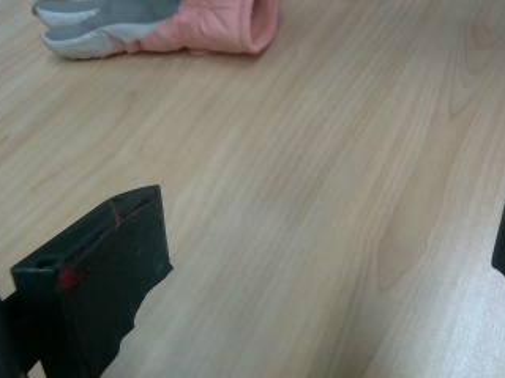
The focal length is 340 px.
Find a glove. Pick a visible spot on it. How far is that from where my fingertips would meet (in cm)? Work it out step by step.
Where the fingertips would meet: at (329, 208), depth ≈ 11.2 cm
Glove: at (100, 27), depth ≈ 26.3 cm
Forward = object depth - fingertip depth = 26.3 - 11.2 = 15.1 cm
Right of the fingertips ≈ -16.3 cm
Down from the fingertips ≈ -13.2 cm
Straight-line distance = √(forward² + right² + down²) = √(15.1² + (-16.3)² + (-13.2)²) = 25.8 cm
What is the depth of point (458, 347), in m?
0.15
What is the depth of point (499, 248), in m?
0.09
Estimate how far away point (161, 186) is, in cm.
21.5
